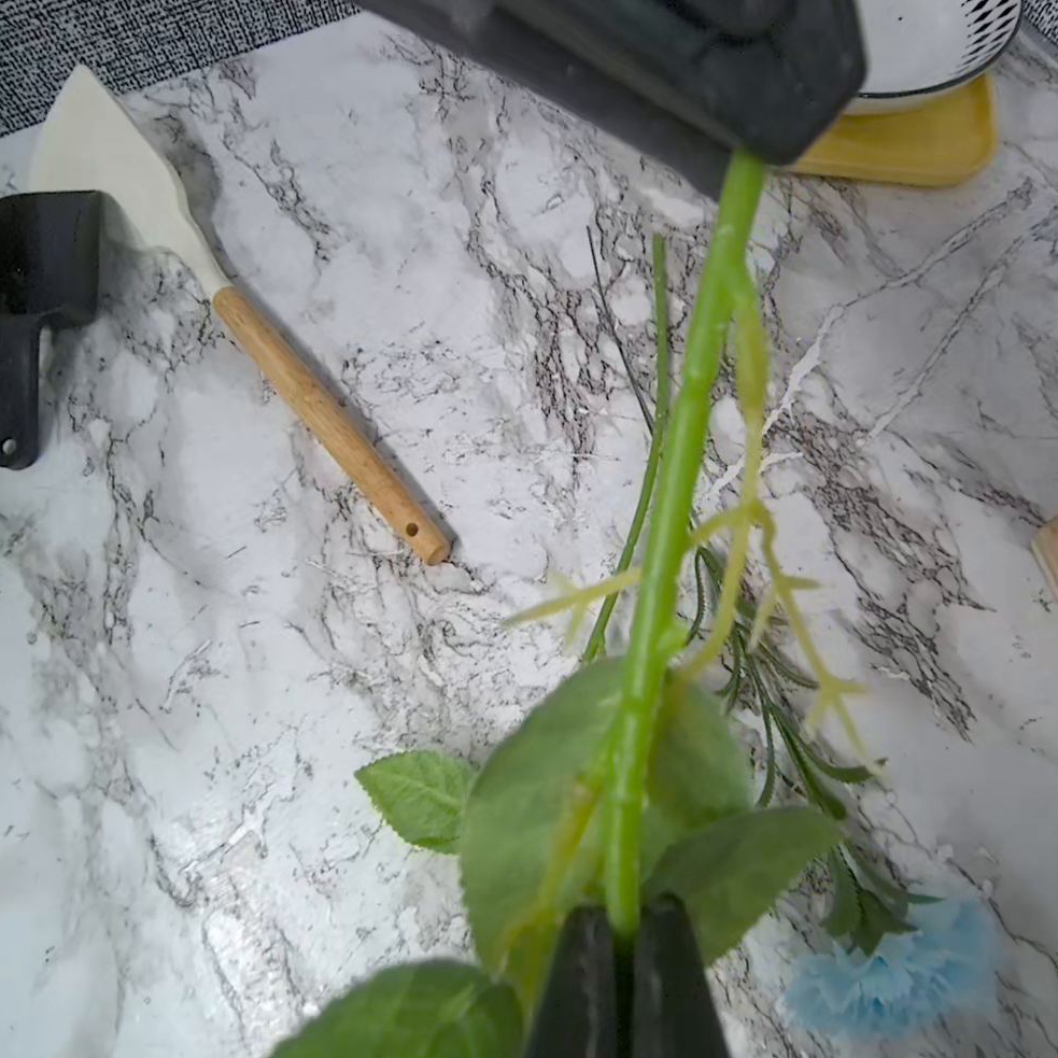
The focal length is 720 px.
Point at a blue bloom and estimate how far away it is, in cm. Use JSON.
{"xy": [889, 992], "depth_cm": 22.3}
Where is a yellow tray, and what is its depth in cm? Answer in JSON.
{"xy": [932, 144], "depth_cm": 42.9}
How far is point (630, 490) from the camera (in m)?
0.354
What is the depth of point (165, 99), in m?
0.458
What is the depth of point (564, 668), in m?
0.318
